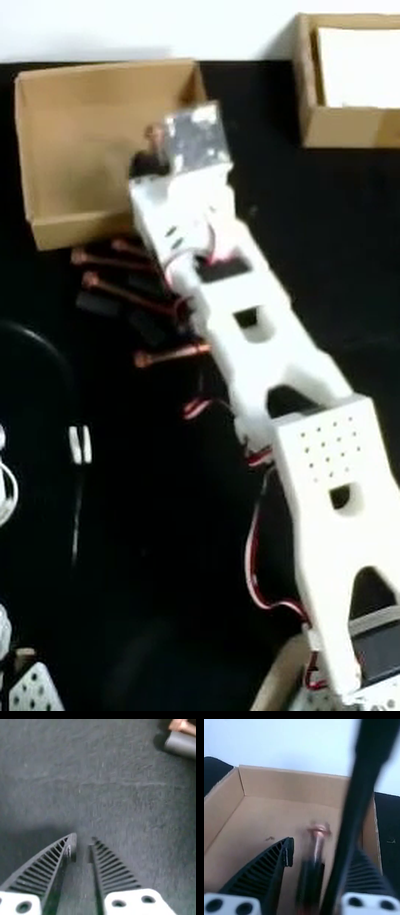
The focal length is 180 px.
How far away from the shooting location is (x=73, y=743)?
0.584 ft

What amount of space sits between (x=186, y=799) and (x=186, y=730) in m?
0.07

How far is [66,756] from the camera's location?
0.17m

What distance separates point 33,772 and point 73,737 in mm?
52

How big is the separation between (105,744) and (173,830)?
0.10m

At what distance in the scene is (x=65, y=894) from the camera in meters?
0.14

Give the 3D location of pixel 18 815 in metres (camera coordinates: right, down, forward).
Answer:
(-0.068, -0.001, 0.154)

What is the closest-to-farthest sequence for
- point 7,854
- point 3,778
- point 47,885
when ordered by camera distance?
point 47,885 → point 7,854 → point 3,778

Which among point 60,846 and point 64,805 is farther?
point 64,805

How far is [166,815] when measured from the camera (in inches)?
6.16

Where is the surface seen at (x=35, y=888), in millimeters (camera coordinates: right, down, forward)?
(-28, 32, 82)

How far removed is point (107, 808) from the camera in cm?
15.8

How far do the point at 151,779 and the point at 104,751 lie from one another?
5.1cm

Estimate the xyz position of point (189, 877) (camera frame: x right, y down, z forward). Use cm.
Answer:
(6.8, 4.5, 14.2)

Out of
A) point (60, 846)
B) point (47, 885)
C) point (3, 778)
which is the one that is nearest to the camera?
point (47, 885)

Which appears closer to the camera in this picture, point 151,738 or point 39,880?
point 39,880

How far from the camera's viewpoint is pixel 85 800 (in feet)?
0.52

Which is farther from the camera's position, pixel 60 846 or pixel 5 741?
pixel 5 741

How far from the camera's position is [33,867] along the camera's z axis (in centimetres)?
9.2

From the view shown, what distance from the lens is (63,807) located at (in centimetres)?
15.8

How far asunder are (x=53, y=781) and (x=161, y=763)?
0.328ft

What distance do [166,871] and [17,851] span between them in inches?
4.63

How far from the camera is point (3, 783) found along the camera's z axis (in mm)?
164
